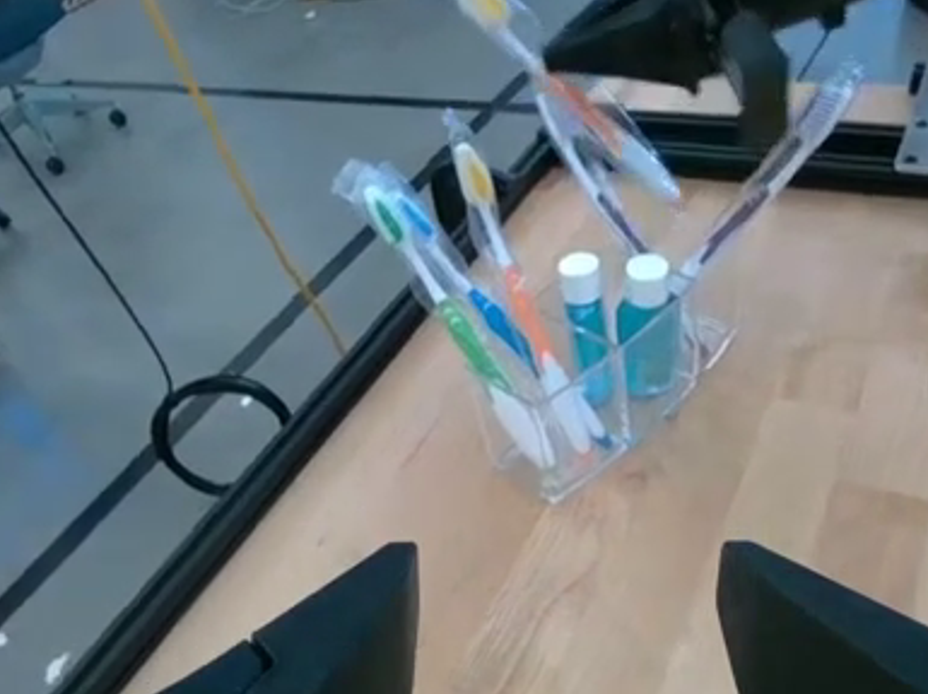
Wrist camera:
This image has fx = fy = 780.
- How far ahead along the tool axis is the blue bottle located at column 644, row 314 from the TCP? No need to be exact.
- 32 centimetres
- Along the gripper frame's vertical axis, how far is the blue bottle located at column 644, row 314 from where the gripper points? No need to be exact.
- down 3 centimetres
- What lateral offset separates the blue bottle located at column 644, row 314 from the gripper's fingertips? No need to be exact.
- right 7 centimetres
